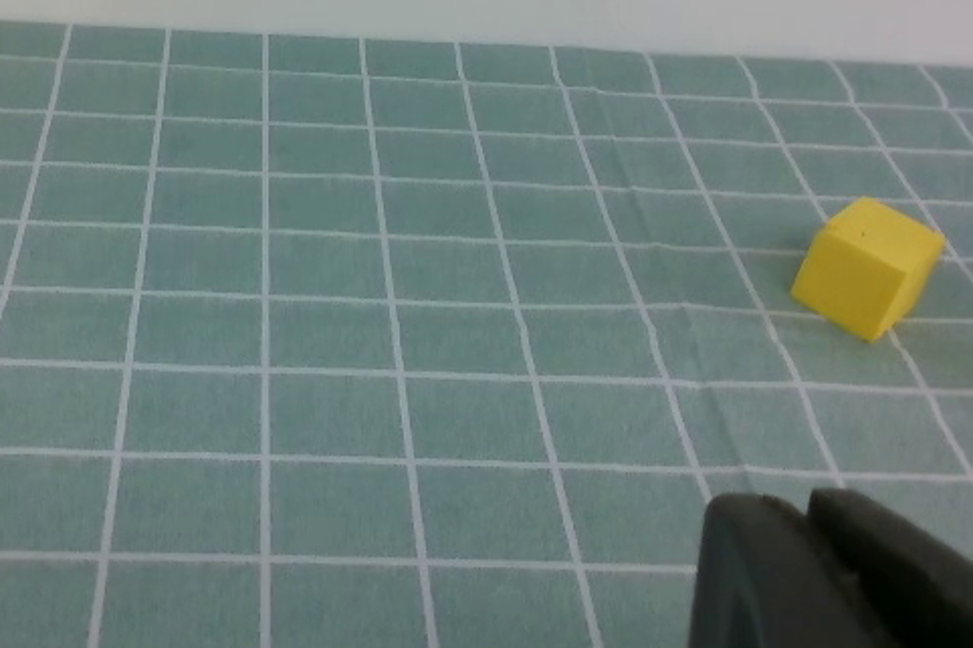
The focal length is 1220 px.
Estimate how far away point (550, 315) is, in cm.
47.1
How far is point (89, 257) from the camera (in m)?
0.476
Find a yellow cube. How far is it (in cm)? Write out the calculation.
Position in the image: (867, 267)
Opposite edges: (838, 323), (896, 212)
Span in the image = sqrt((896 - 838)^2 + (323 - 212)^2) = 125 px
Real span ≈ 4.8 cm
Depth = focal length * real span / span in the image = 1220 * 4.8 / 125 = 46.8 cm
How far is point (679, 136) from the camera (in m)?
0.587
